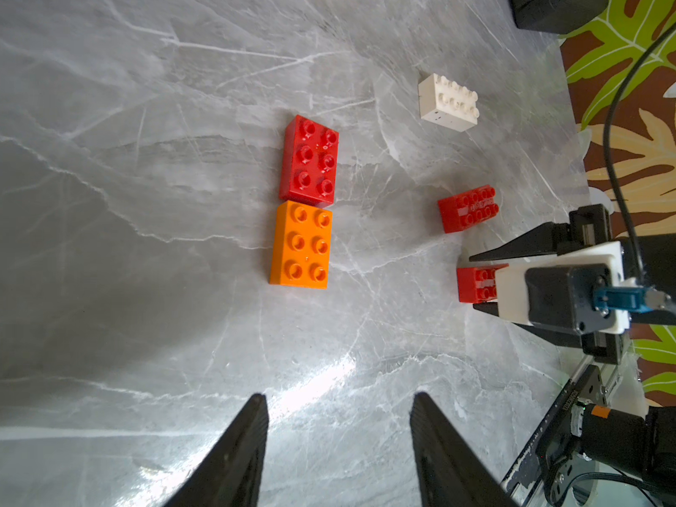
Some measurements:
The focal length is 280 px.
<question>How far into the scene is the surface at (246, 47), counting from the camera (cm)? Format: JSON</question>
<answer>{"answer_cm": 18.4}</answer>
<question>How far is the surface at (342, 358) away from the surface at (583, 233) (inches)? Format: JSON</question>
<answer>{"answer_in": 7.7}</answer>
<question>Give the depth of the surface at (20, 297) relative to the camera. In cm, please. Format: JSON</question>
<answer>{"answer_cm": 12.2}</answer>
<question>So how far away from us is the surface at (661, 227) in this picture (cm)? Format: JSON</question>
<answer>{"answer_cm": 49.1}</answer>
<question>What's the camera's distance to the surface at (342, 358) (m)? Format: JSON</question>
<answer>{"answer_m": 0.206}</answer>
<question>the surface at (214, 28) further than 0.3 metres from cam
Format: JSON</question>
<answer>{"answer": false}</answer>
